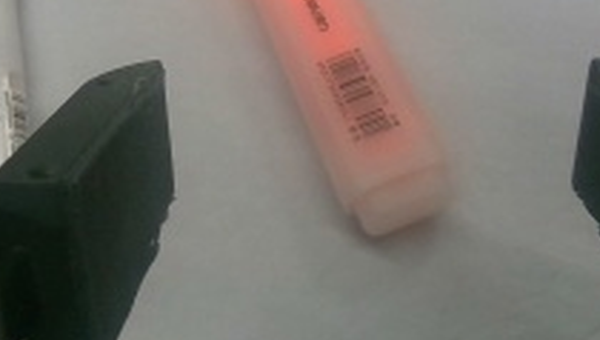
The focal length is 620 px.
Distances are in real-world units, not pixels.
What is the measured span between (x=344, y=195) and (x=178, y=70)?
0.201 feet

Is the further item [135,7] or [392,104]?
[135,7]

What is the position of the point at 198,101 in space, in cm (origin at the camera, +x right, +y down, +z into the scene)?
(-2.6, -1.8, 16.0)

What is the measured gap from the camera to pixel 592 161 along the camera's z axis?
91 mm

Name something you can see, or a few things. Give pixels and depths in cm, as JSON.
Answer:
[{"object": "highlighter", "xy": [324, 41], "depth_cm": 14.5}, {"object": "pen", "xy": [4, 72], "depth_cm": 16.4}]

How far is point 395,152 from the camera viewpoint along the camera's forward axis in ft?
0.43

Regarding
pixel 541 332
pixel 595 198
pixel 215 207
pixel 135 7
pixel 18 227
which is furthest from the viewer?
pixel 135 7

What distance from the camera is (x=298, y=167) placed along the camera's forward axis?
149mm

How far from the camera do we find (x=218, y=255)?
14.2cm

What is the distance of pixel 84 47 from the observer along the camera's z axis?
0.17 meters

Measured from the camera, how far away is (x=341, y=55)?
0.468 feet

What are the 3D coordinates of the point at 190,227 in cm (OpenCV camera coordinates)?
(-2.5, 1.3, 14.6)

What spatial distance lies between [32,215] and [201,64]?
0.10 m

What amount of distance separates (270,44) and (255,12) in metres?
0.01

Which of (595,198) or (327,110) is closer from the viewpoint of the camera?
(595,198)

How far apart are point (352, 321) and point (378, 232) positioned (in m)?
0.02

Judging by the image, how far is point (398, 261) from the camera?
0.14 meters

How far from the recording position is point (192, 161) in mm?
153
